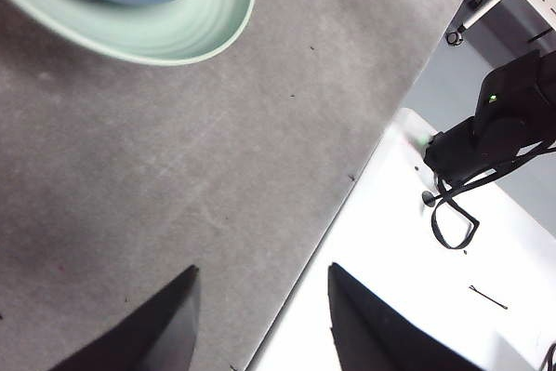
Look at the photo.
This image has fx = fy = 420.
For the quickest grab of the strap near [439, 224], should the gripper parked at the left or right edge of the picture be used? right
Which edge of the photo, left or right, is the strap near [439, 224] farther from? left
